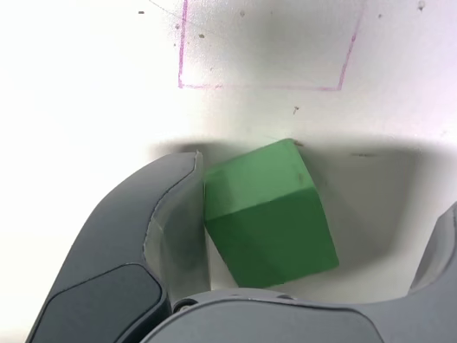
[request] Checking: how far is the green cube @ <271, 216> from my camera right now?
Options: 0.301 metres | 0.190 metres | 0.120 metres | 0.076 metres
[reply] 0.120 metres
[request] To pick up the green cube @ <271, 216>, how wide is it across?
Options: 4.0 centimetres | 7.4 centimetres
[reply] 4.0 centimetres
